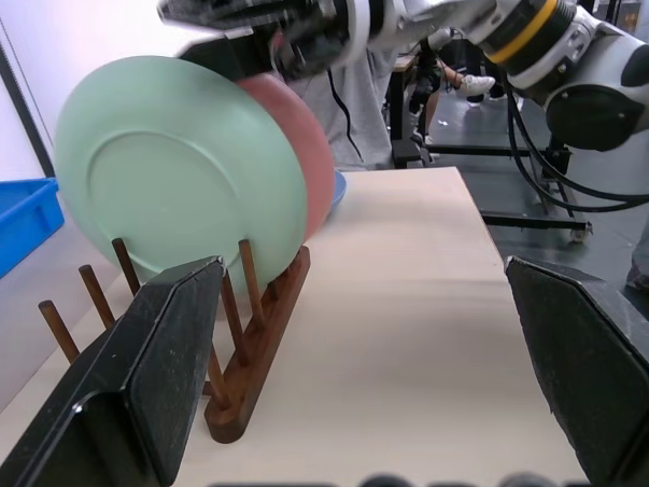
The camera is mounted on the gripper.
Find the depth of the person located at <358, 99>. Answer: I'd say 42.9 in.
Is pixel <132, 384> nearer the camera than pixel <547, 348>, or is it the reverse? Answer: Pixel <132, 384> is closer to the camera.
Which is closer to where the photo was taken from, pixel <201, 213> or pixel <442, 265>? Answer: Pixel <201, 213> is in front.
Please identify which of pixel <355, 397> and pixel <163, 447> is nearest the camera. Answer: Pixel <163, 447> sits closer.
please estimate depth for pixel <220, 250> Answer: Roughly 12.3 in.
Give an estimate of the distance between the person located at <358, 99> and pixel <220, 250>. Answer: Estimated: 34.5 in.
